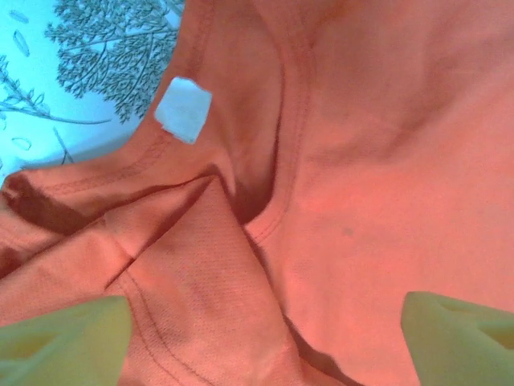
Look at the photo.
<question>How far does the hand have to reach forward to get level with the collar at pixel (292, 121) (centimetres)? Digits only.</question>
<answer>9.0</answer>
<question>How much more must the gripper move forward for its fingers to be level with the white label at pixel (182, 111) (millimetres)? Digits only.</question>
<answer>77</answer>
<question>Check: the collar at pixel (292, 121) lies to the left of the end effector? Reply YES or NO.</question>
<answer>NO</answer>
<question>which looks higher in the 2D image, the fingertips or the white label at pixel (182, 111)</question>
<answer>the white label at pixel (182, 111)</answer>
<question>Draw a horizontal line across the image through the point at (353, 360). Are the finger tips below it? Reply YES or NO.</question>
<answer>NO</answer>
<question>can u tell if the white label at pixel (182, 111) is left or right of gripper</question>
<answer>left</answer>
